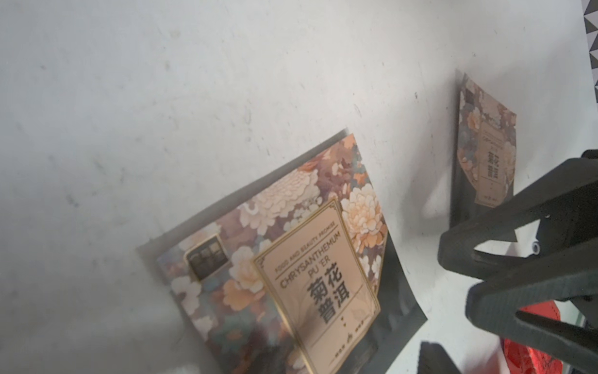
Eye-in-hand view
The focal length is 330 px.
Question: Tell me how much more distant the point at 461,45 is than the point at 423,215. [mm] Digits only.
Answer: 27

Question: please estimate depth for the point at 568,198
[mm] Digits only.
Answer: 130

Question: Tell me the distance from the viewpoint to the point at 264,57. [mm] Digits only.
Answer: 106

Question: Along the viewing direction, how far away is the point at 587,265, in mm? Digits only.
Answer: 96

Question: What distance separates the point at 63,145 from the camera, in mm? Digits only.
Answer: 78

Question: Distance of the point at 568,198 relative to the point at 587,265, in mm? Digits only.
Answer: 46

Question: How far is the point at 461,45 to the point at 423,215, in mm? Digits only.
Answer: 104

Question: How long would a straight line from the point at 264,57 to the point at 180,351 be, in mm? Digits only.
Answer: 84

